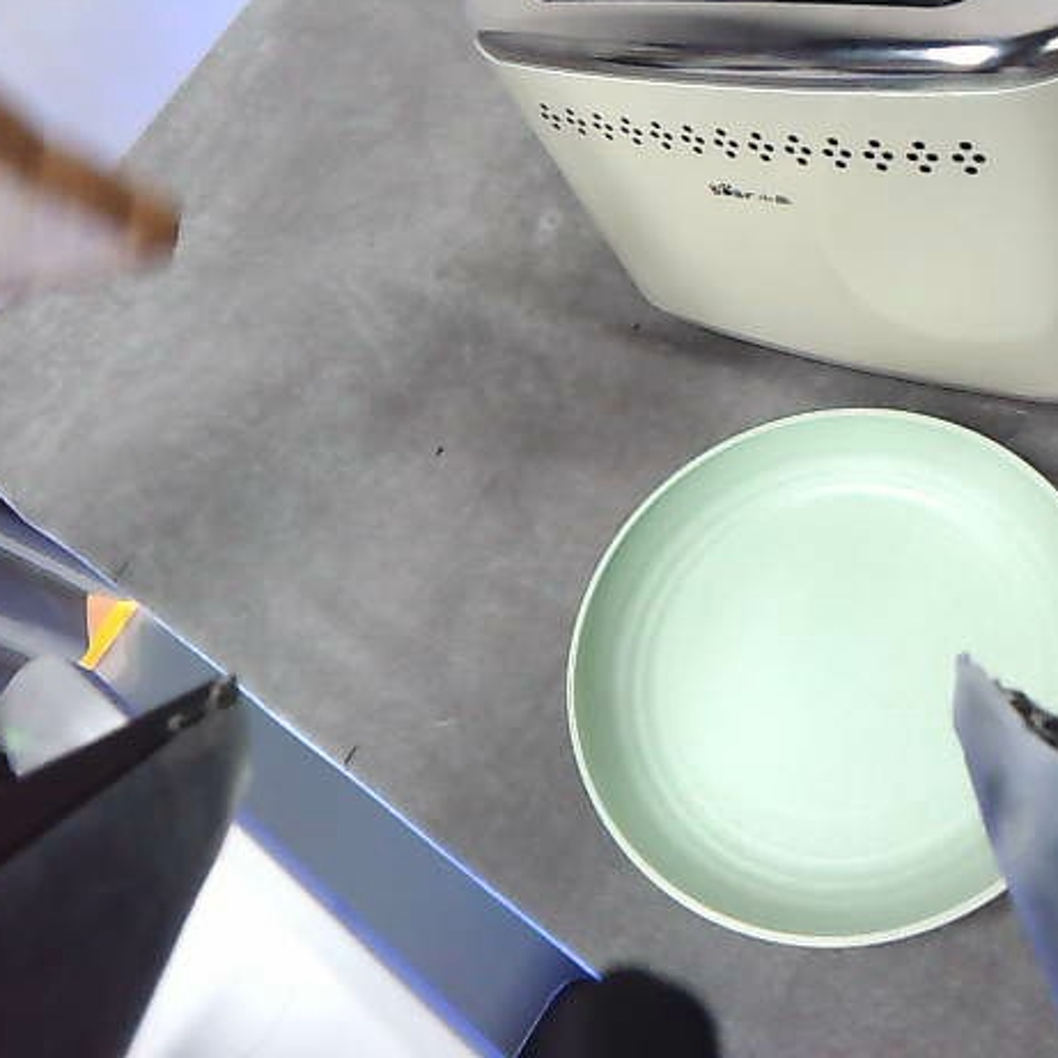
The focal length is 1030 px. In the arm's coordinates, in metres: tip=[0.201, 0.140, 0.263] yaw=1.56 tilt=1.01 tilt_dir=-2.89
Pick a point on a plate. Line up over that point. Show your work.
Plate: pixel (848, 671)
Going straight down, the gripper lands at: (911, 999)
Gap right in the image ~ -0.005 m
Gap up in the image ~ 0.110 m
Image right, in the arm's axes = (cos(yaw), sin(yaw)) = (cos(1.56), sin(1.56)) = (0.011, 1.000)
Image up, in the arm's axes = (-sin(yaw), cos(yaw)) = (-1.000, 0.011)
Move = gap right * image right + gap up * image up = -0.005 * (0.011, 1.000) + 0.110 * (-1.000, 0.011) = (-0.110, -0.004) m
Goal = tip + move = (0.201, 0.140) + (-0.110, -0.004) = (0.091, 0.136) m
Length of the move = sqrt((-0.110)**2 + (-0.004)**2) = 0.110 m
Lined up to begin with (within 0.02 m)? 0.110 >= 0.02, so no
